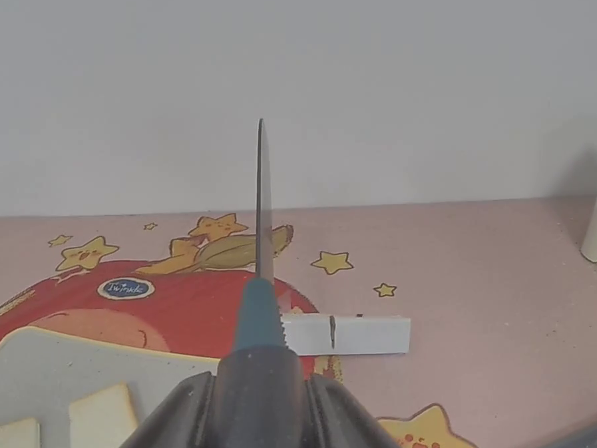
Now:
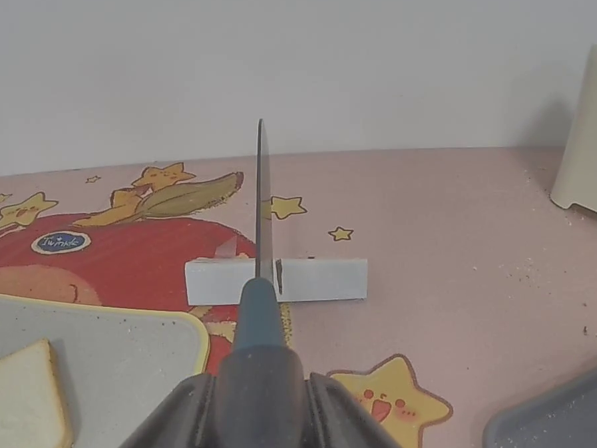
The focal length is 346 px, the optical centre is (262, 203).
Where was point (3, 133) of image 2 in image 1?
[64, 177]
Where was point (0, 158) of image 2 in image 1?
[60, 200]
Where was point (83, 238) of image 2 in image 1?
[147, 286]
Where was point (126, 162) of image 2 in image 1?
[180, 210]
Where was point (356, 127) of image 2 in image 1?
[398, 182]
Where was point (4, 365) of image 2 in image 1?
[85, 403]
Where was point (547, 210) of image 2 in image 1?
[577, 263]
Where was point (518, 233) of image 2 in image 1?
[548, 288]
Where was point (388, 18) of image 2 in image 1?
[428, 80]
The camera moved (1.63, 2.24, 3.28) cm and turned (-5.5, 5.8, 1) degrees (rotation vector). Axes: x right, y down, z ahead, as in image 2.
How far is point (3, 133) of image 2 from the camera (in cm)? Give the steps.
In image 1: (64, 177)
Lens distortion: too large to triangulate
Depth by eye ≈ 43.8 cm
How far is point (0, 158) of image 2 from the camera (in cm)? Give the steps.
In image 1: (60, 200)
Lens distortion: too large to triangulate
Depth by eye ≈ 45.8 cm
